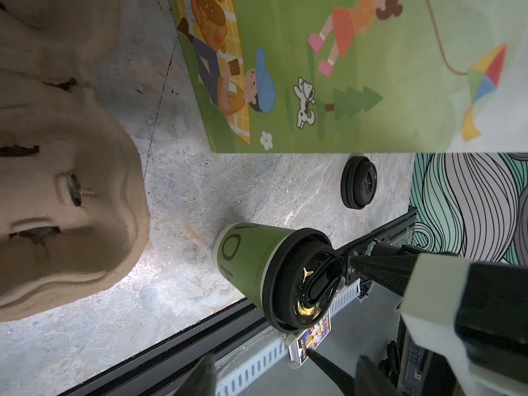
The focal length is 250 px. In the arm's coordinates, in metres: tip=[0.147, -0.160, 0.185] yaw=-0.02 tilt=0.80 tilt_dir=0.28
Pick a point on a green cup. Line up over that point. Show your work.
Green cup: at (244, 263)
Spot straight below the gripper: (137, 250)
Offset right in the image ~ 0.066 m
Offset up in the image ~ -0.011 m
Image right, in the arm's axes = (cos(yaw), sin(yaw)) = (cos(-0.02), sin(-0.02)) = (1.000, -0.020)
Image up, in the arm's axes = (-sin(yaw), cos(yaw)) = (0.020, 1.000)
Move = offset right * image right + offset up * image up = 0.066 * (1.000, -0.020) + (-0.011) * (0.020, 1.000) = (0.066, -0.012) m
Target = tip + move = (0.147, -0.160) + (0.066, -0.012) = (0.213, -0.172) m
Distance to move = sqrt(0.066**2 + (-0.012)**2) = 0.067 m
Lined up before the move (within 0.02 m)? 0.067 >= 0.02, so no
